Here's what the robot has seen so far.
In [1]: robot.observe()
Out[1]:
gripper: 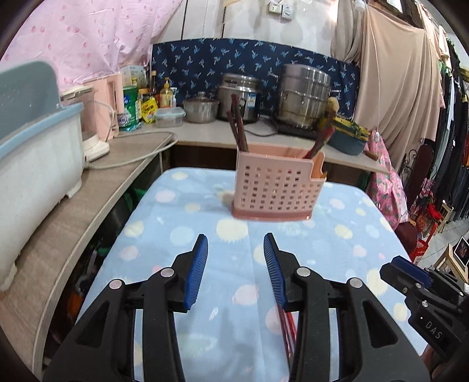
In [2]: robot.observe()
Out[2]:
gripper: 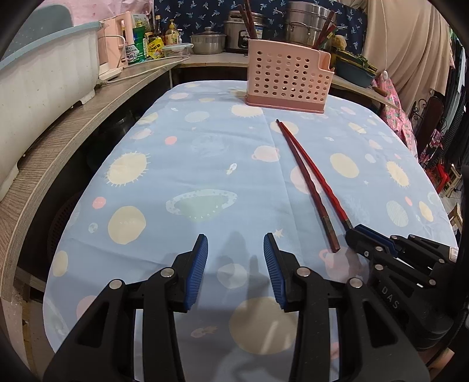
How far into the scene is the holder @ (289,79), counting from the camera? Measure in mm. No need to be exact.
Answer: approx. 301 millimeters
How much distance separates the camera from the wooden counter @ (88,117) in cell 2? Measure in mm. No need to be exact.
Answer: approx. 198 millimeters
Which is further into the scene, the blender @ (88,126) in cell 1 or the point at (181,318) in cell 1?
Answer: the blender @ (88,126) in cell 1
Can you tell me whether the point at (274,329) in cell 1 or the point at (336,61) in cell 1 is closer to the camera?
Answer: the point at (274,329) in cell 1
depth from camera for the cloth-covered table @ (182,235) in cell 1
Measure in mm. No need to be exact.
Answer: approx. 320 millimeters
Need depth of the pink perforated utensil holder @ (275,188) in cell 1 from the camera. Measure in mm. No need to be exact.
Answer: approx. 335 millimeters
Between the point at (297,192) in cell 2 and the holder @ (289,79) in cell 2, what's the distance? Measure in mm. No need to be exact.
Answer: approx. 249 millimeters
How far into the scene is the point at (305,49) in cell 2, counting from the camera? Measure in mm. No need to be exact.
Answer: approx. 245 millimeters
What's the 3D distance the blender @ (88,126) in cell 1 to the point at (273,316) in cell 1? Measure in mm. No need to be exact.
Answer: approx. 720 millimeters
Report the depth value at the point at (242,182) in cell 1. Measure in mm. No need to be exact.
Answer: approx. 333 millimeters
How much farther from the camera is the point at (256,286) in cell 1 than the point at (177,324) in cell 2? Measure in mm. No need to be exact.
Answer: 141 millimeters
